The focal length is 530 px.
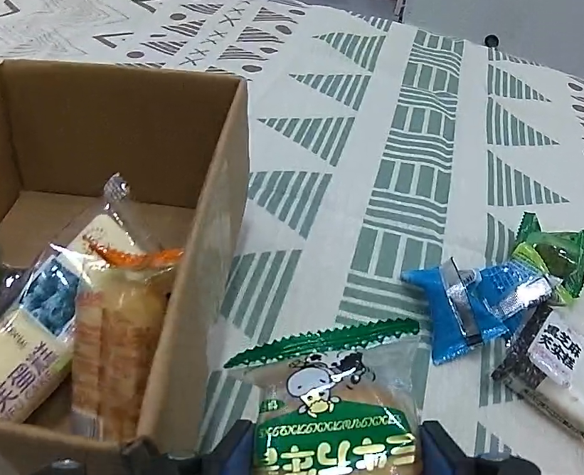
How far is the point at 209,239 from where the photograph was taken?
20.0 centimetres

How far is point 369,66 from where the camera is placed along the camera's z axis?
1.580 ft

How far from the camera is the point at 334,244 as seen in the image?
31.6cm

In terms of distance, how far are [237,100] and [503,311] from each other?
179 millimetres

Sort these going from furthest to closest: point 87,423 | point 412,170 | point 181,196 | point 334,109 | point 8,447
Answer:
point 334,109 > point 412,170 > point 181,196 > point 87,423 > point 8,447

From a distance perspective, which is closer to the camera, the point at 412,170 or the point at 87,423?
the point at 87,423

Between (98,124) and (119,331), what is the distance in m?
0.143

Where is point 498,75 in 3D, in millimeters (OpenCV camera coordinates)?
(208, -172, 498)

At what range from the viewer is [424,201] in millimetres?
353

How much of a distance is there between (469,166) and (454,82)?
13.2 centimetres

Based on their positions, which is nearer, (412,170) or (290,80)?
(412,170)

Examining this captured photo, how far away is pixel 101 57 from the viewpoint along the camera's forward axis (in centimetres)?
47.2

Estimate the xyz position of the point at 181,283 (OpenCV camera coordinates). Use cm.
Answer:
(-3.5, 1.4, 16.2)

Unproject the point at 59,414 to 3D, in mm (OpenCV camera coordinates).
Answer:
(-104, 74, 208)

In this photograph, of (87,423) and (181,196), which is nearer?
(87,423)

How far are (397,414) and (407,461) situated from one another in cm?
1.3

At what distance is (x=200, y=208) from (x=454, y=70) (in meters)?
0.392

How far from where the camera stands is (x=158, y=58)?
473 millimetres

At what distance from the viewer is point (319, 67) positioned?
47.4 cm

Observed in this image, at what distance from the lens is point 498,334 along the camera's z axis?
0.262 m

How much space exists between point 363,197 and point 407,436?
0.786ft

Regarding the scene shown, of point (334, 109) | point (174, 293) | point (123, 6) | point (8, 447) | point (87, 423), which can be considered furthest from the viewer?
point (123, 6)

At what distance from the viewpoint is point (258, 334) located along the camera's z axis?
0.264m
